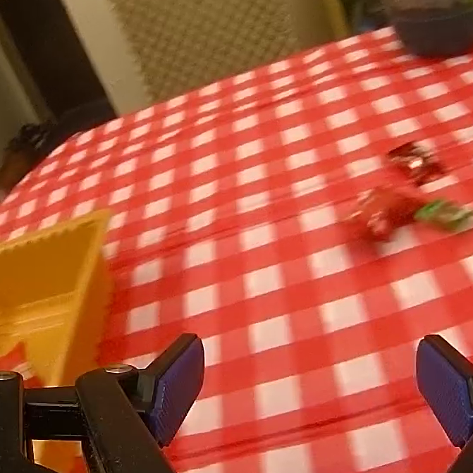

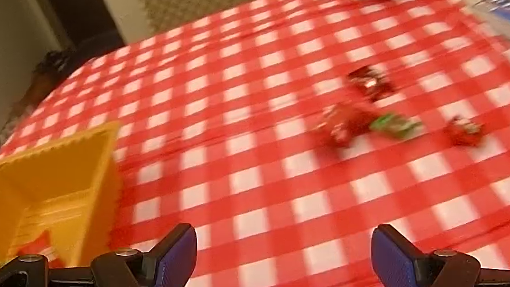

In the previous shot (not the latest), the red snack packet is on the right.
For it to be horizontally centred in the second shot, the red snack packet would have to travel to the left.
